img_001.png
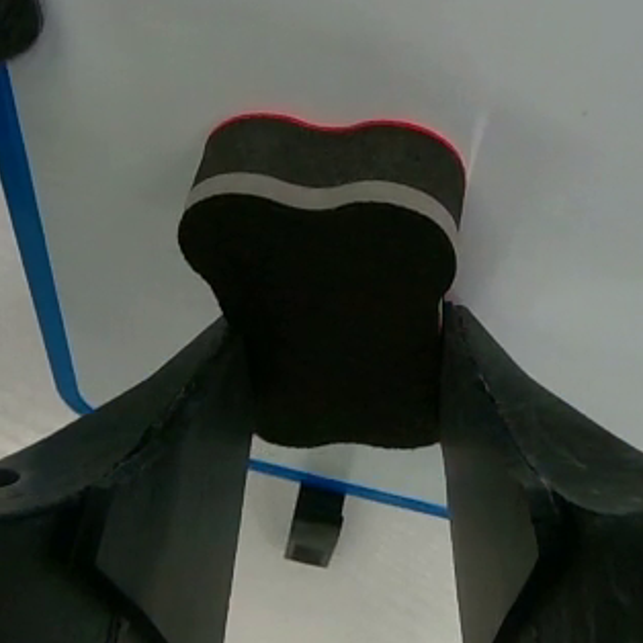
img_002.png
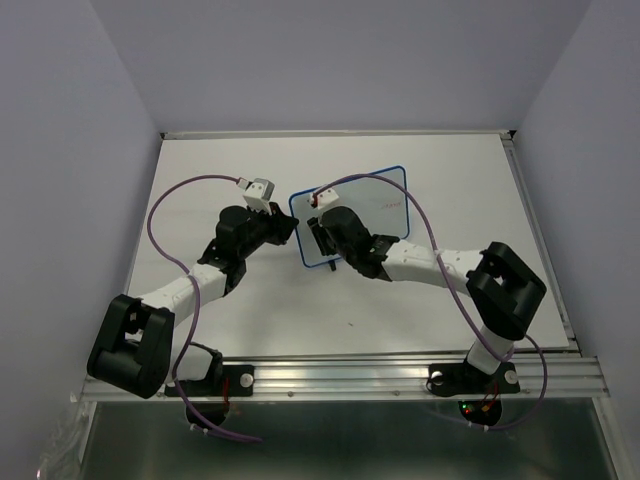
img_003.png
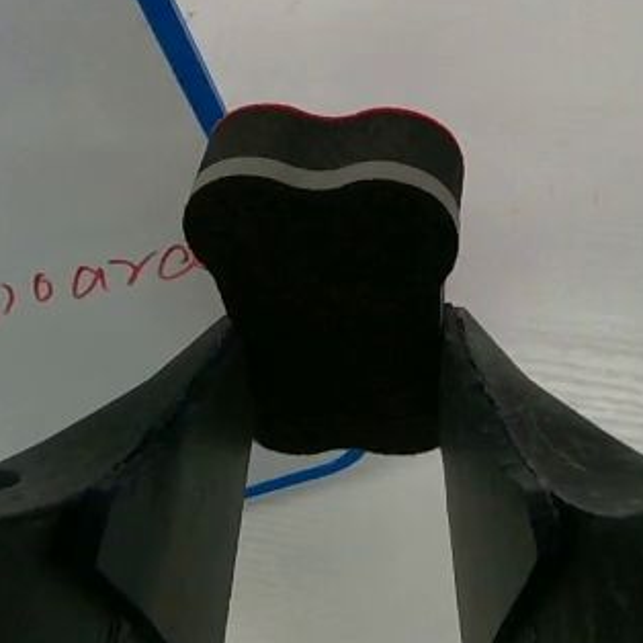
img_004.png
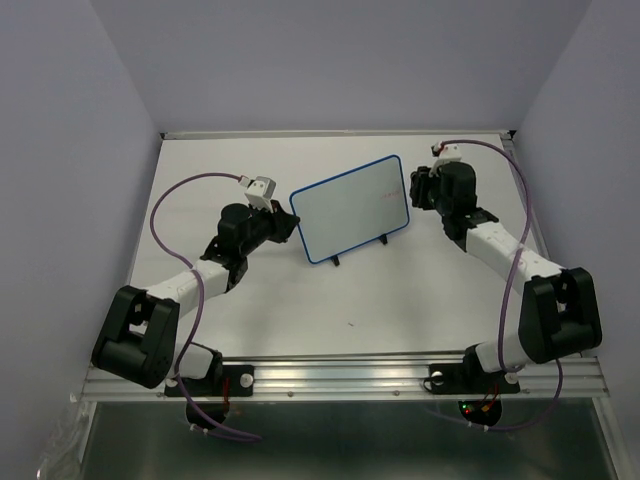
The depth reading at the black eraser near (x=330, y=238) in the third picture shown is 4.6 inches.
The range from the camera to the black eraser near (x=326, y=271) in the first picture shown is 4.8 inches.
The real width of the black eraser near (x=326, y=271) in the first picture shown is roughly 1.5 inches.
